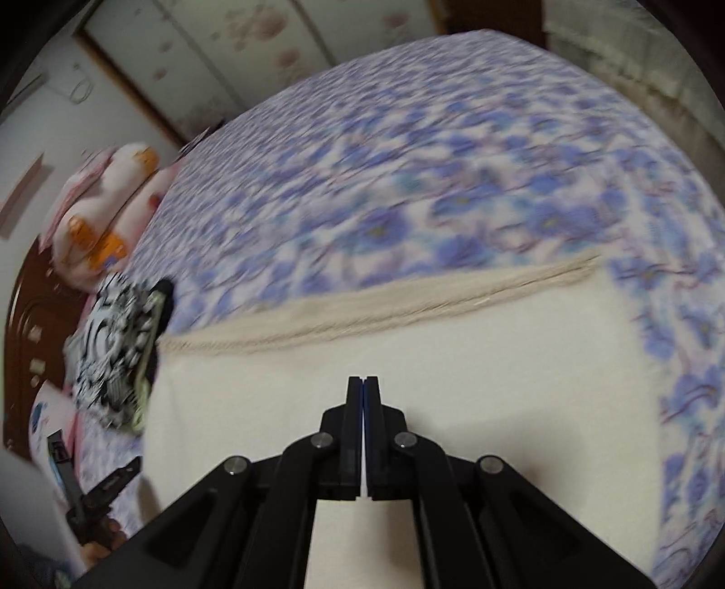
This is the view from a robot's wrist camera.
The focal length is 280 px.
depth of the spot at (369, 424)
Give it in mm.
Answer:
88 millimeters
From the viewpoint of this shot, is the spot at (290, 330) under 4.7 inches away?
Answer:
No
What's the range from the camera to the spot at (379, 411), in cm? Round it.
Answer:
9 centimeters
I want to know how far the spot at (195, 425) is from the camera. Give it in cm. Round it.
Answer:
28 centimeters
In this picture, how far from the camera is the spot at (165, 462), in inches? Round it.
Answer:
10 inches
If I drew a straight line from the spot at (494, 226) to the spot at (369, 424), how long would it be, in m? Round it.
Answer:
0.23 meters
